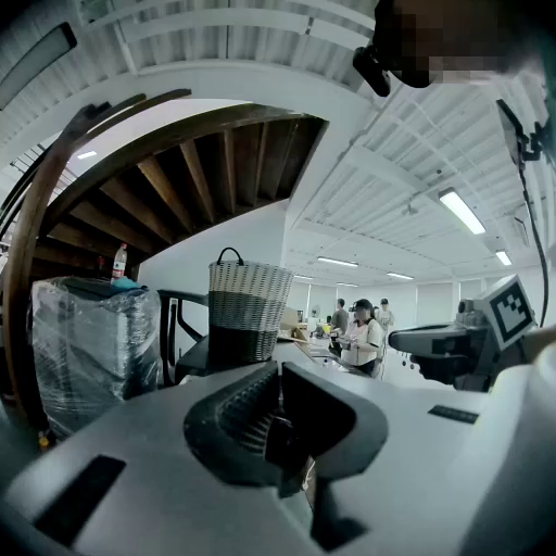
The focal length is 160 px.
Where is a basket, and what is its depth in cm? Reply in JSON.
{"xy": [249, 294], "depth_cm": 66.0}
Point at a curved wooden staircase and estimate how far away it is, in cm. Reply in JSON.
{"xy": [207, 168], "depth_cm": 117.1}
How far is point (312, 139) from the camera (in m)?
1.216
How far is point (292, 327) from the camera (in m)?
2.028
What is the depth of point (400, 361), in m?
2.399
